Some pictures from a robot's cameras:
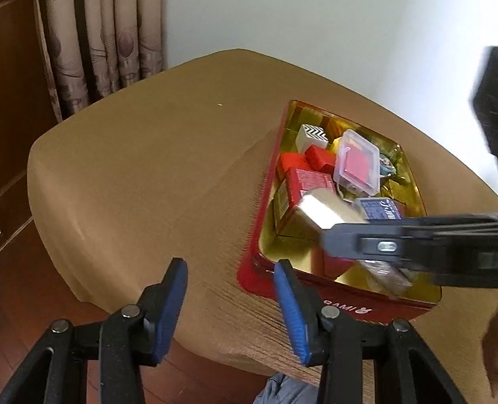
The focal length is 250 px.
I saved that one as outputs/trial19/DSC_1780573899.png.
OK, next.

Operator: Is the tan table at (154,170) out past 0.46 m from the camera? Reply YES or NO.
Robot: NO.
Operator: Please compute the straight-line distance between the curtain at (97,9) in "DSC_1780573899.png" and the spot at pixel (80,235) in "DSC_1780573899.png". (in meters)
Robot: 0.671 m.
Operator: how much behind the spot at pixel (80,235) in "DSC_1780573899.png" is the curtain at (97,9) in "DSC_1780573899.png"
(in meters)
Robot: 0.211 m.
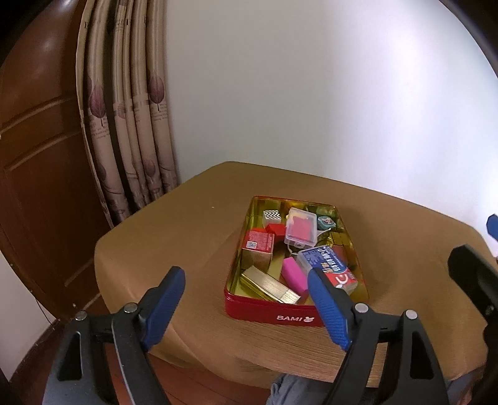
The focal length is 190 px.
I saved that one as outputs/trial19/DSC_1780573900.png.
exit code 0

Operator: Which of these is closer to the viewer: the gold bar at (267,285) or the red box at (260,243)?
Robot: The gold bar.
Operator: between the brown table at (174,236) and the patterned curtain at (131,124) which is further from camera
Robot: The patterned curtain.
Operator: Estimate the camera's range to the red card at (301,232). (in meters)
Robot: 0.320 m.
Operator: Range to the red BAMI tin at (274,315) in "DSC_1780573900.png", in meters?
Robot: 0.208 m.
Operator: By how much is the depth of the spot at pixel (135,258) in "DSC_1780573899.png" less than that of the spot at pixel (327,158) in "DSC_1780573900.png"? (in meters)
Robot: 0.403 m.
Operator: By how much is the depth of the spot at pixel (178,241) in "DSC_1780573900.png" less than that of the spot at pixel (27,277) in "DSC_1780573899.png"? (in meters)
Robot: 0.207 m.
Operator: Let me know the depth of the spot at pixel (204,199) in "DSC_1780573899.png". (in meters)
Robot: 0.262 m.
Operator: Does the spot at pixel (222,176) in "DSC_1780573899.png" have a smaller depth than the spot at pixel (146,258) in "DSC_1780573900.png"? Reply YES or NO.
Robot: YES.
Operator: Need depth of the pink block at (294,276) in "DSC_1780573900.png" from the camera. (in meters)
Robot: 0.263 m.
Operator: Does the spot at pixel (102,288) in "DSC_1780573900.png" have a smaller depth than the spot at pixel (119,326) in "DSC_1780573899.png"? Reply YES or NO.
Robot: NO.
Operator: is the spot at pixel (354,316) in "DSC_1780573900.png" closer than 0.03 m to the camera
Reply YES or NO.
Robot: NO.
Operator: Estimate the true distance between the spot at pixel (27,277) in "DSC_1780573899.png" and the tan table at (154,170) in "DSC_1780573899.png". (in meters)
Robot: 0.807 m.
